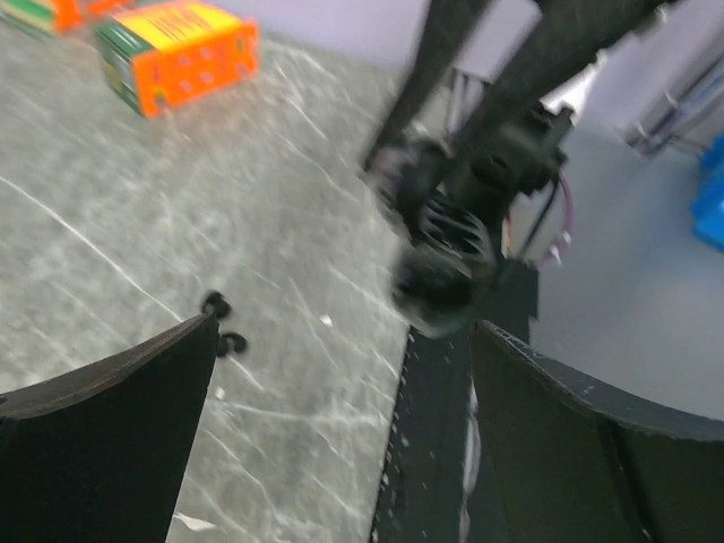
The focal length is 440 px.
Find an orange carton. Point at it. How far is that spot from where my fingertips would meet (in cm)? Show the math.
Where the fingertips would meet: at (342, 327), depth ≈ 14.9 cm
Orange carton: at (179, 53), depth ≈ 46.1 cm
Forward = object depth − fingertip depth = 46.1 − 14.9 = 31.2 cm
Right of the fingertips ≈ -18.5 cm
Down from the fingertips ≈ -25.0 cm
Total distance = √(forward² + right² + down²) = √(31.2² + (-18.5)² + (-25.0)²) = 44.1 cm
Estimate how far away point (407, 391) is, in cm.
36.8
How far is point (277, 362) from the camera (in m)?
0.360
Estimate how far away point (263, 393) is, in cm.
34.4
